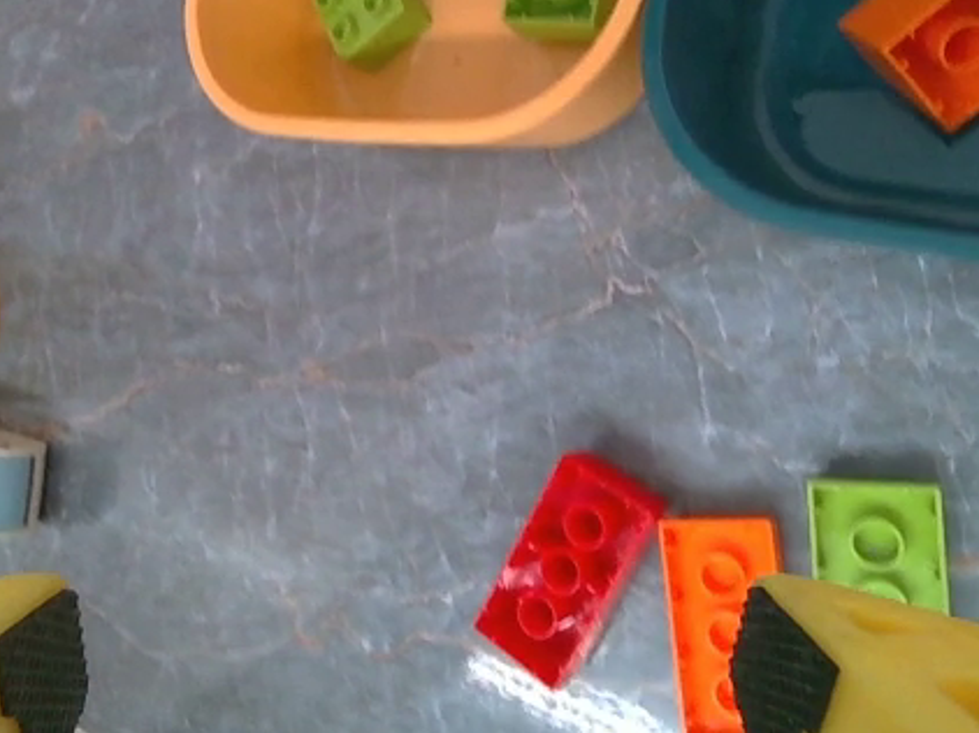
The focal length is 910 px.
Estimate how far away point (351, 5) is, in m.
0.33
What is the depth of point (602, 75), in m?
0.24
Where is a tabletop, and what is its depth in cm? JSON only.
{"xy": [305, 400], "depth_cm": 35.4}
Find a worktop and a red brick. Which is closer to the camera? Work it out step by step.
Worktop: pixel (346, 353), depth ≈ 34.5 cm
Red brick: pixel (571, 567), depth ≈ 27.4 cm
Comparison: 27.4 < 34.5
Closer to the camera: red brick
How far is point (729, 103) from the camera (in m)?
0.26
